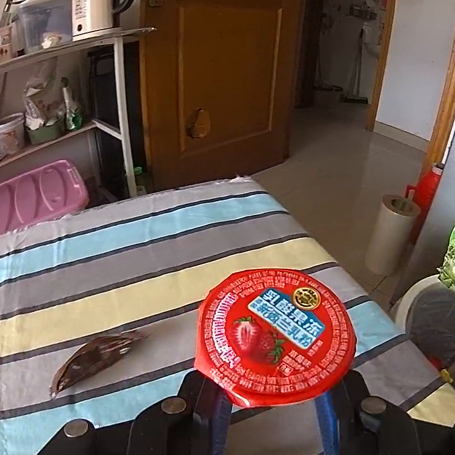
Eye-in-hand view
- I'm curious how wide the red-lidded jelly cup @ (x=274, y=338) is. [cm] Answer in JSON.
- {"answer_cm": 4.4}
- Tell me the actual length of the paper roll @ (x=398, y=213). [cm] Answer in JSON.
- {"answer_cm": 26.9}
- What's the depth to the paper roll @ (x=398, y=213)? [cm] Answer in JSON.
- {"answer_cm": 92.4}
